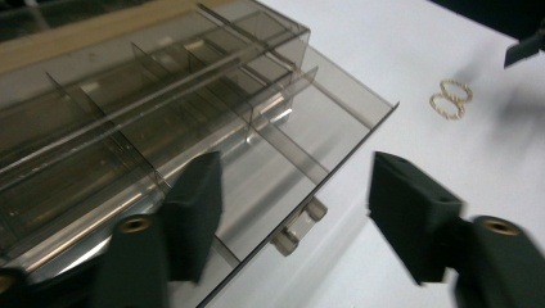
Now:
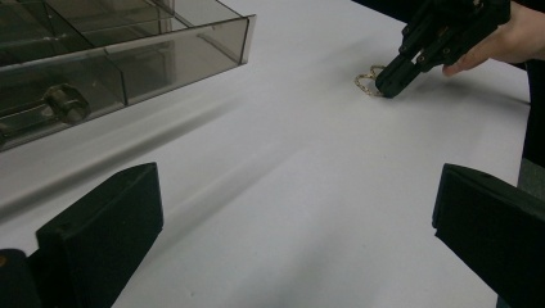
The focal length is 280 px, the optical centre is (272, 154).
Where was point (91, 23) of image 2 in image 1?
[253, 98]
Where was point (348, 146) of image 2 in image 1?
[435, 174]
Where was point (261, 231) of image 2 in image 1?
[385, 257]
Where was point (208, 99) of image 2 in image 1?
[314, 132]
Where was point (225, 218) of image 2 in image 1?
[358, 247]
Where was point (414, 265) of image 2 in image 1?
hidden
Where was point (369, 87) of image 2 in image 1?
[444, 109]
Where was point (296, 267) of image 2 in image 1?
[415, 285]
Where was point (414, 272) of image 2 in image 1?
hidden
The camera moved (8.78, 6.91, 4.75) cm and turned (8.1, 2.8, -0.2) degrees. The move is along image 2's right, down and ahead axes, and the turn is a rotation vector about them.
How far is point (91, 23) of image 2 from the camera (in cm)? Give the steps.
Match in image 1: (253, 98)
Lens distortion: small
With the camera's turn undone = (253, 98) rotated by (-8.1, -2.8, 0.2) degrees = (240, 138)
Shift in x = 240 - 91 = 149 px
Pixels from centre = 240 - 272 = -32 px
Depth = (focal length * move right - pixels from centre * move ahead) / shift = (280 * 8.78 - (-32) * 4.75) / 149 = (2458.4 - (-152)) / 149 = 2610.4 / 149 = 17.5 cm
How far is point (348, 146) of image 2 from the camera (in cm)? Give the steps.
Match in image 1: (435, 174)
Lens distortion: small
With the camera's turn undone = (435, 174) rotated by (-8.1, -2.8, 0.2) degrees = (420, 214)
Shift in x = 420 - 348 = 72 px
Pixels from centre = 420 - 272 = 148 px
Depth = (focal length * move right - pixels from centre * move ahead) / shift = (280 * 8.78 - 148 * 4.75) / 72 = (2458.4 - 703) / 72 = 1755.4 / 72 = 24.4 cm
